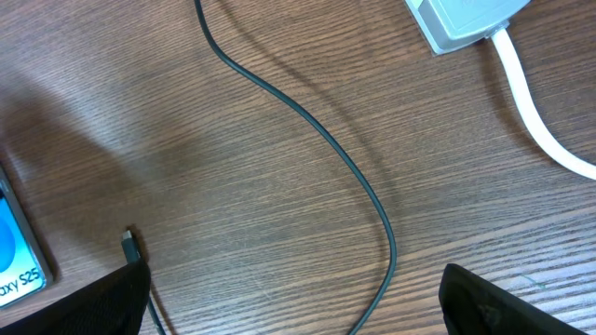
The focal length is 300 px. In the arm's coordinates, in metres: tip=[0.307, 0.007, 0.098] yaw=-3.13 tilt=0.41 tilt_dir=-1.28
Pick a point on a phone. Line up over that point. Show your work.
Phone: at (25, 274)
Where the gripper would land: (315, 213)
Gap right in the image ≈ -0.221 m
Gap up in the image ≈ -0.054 m
Image right, in the arm's axes = (cos(yaw), sin(yaw)) = (cos(-3.13), sin(-3.13)) = (-1.000, -0.012)
Image up, in the arm's axes = (-sin(yaw), cos(yaw)) = (0.012, -1.000)
Move = gap right × image right + gap up × image up = -0.221 × (-1.000, -0.012) + (-0.054) × (0.012, -1.000) = (0.220, 0.057) m
New position = tip + move = (0.307, 0.007) + (0.220, 0.057) = (0.527, 0.064) m
Distance to move = √(0.220² + 0.057²) = 0.227 m
Lined up to begin with (within 0.02 m)? 0.227 ≥ 0.02, so no
